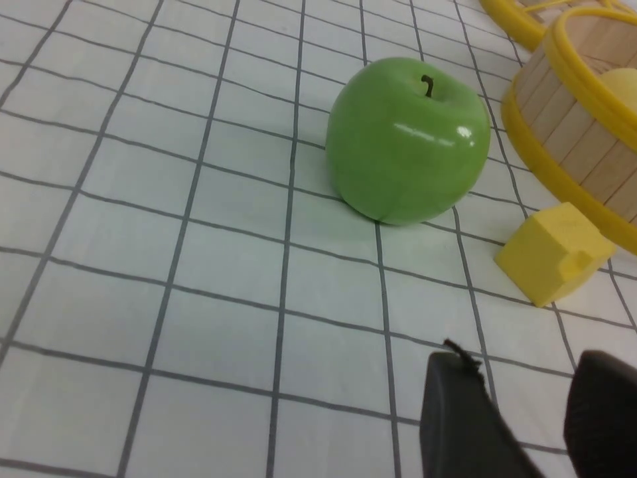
What distance is there between the surface at <273, 197> and the surface at <556, 408>? Answer: roughly 16.0 cm
Give me the range from the camera to the surface at <187, 432>. Answer: It's 20.0 cm away.
Report the depth value at the surface at <304, 58>. Answer: Looks like 40.3 cm.
Report the depth value at the surface at <131, 85>. Answer: Estimated at 31.9 cm.
For this image, determine the depth of the surface at <273, 197>. Answer: Approximately 29.6 cm.
Compare the surface at <596, 83> with the surface at <546, 256>: which one is closer to the camera? Answer: The surface at <546, 256> is nearer the lens.
